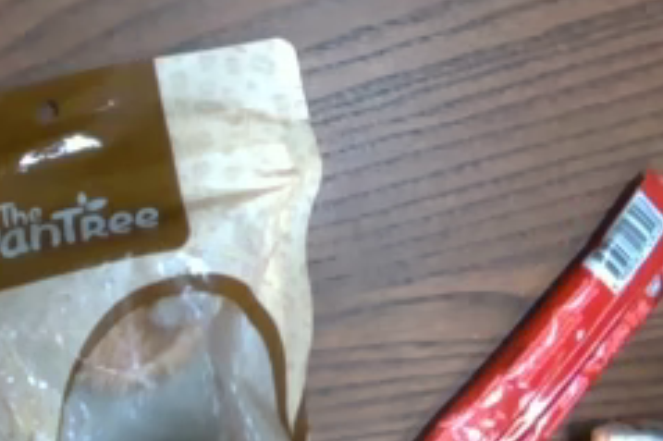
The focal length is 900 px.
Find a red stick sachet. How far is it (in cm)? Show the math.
Pixel: (509, 409)
Edge pixels: (496, 355), (567, 414)
Span in the image = √((567 - 496)² + (414 - 355)²) = 92 px
True span ≈ 3.0 cm
Depth = focal length · true span / span in the image = 900 · 3.0 / 92 = 29.3 cm
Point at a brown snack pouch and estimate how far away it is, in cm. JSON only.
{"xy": [48, 256], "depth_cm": 25.3}
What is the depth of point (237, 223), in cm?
26.7
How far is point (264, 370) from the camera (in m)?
0.273
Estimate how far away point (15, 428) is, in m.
0.255
